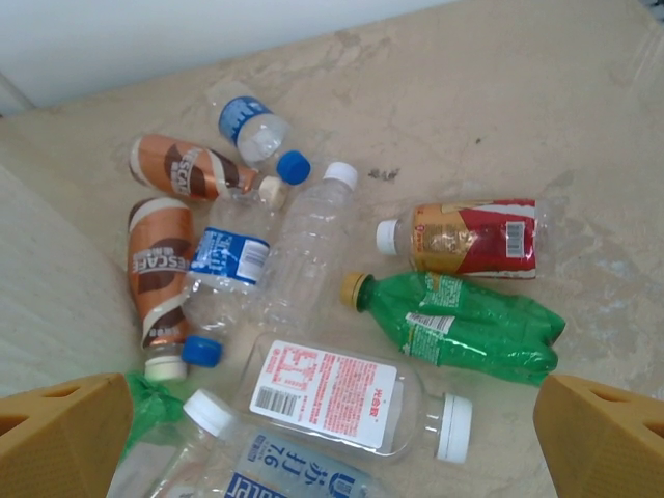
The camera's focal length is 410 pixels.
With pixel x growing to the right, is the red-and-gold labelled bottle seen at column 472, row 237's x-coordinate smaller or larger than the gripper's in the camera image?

larger

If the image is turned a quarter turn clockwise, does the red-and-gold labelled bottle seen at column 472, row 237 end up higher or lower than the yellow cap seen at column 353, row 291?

lower

